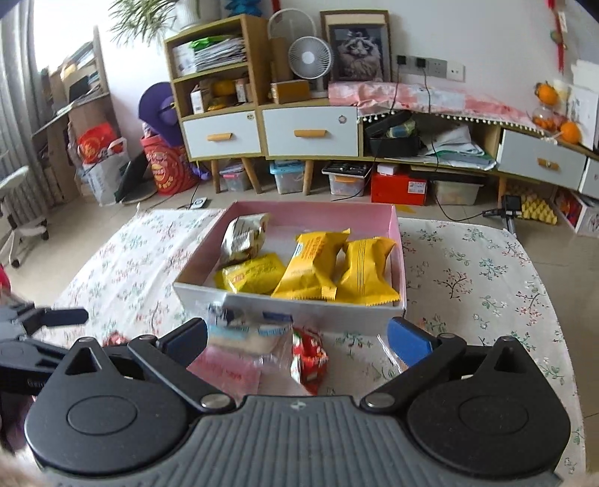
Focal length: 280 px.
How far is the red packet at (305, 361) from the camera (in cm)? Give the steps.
Real size ≈ 2.9 cm
Edges: (292, 360), (327, 363)
Size in the image = √((327 - 292)² + (363 - 360)²) = 35 px
Depth = focal length · real size / size in the image = 280 · 2.9 / 35 = 23.2 cm
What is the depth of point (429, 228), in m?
0.398
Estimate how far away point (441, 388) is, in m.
0.054
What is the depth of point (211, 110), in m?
1.027
